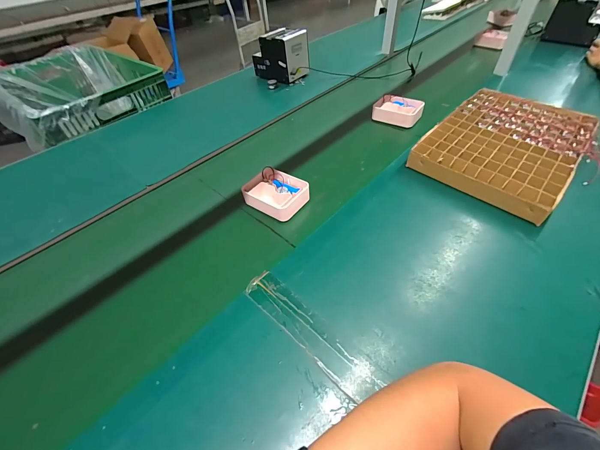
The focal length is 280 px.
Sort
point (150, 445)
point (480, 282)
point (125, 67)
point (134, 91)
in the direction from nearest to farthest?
point (150, 445) → point (480, 282) → point (134, 91) → point (125, 67)

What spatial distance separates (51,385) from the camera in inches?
15.41

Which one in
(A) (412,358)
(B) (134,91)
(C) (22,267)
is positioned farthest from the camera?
(B) (134,91)

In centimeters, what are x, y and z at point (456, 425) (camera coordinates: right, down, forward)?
(15.7, 20.1, 28.2)

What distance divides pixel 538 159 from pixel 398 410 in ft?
1.976

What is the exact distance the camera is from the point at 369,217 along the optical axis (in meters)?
0.579

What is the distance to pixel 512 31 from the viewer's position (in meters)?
0.875

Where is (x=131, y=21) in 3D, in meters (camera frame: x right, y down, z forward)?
(-1.277, -1.544, 2.135)

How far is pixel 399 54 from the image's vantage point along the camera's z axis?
1.153 m

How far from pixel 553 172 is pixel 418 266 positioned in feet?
1.170

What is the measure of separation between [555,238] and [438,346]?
0.324 meters

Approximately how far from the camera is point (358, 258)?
20.24 inches

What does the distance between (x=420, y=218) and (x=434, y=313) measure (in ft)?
0.666

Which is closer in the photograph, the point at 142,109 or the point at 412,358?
the point at 412,358

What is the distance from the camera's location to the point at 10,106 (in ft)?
2.879

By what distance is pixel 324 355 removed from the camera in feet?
1.332

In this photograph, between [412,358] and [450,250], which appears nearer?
[412,358]

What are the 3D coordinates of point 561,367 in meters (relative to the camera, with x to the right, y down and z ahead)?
(0.357, 0.194, 0.385)

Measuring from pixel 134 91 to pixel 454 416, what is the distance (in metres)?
1.243

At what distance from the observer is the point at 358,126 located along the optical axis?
32.65 inches

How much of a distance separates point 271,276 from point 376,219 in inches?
9.55

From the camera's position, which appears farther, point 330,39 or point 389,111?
point 330,39

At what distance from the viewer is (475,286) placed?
0.468m
